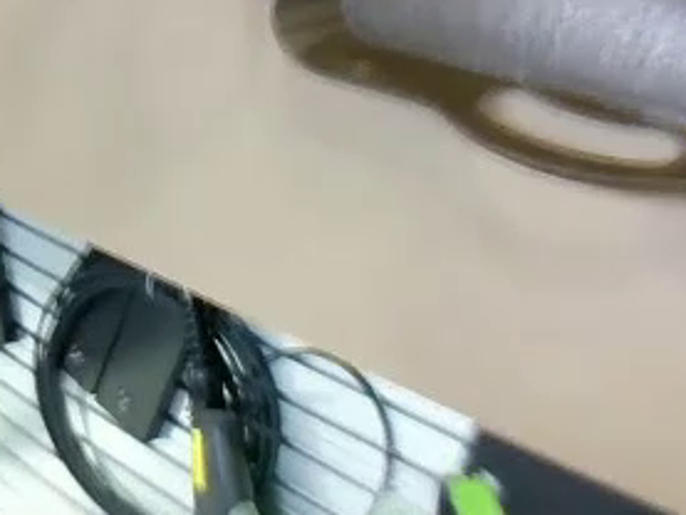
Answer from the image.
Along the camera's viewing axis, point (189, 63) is 452 mm out.
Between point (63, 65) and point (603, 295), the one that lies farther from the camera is point (63, 65).
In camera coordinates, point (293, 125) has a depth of 422 mm.
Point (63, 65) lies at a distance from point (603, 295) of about 333 mm.
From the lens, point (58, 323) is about 692 mm away.
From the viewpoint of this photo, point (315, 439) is 600 mm away.
